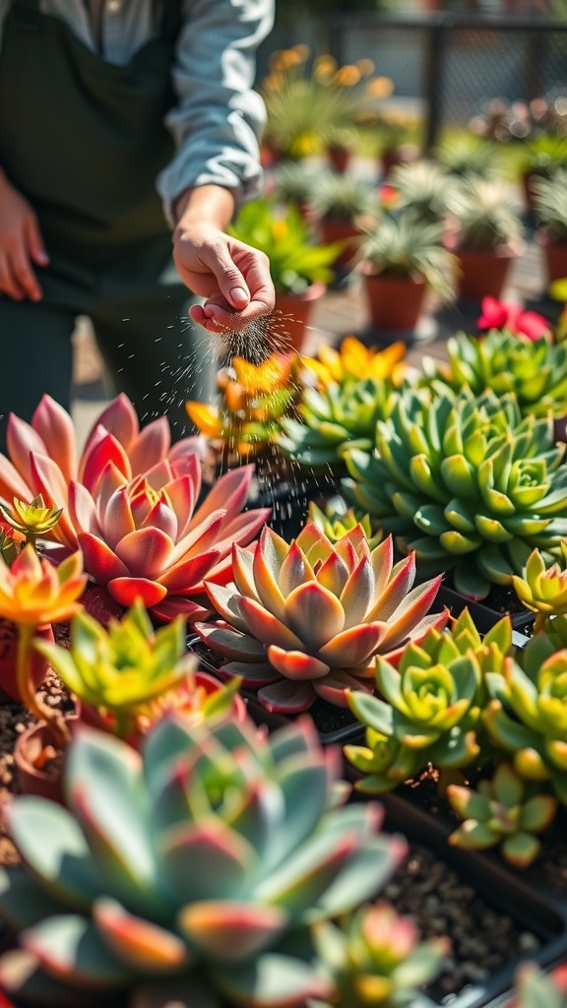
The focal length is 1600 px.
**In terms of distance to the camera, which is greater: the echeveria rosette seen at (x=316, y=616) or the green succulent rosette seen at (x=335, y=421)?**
the green succulent rosette

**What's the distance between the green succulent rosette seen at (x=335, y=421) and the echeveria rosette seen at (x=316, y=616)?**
39 centimetres

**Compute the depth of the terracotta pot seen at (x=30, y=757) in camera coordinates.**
93 centimetres

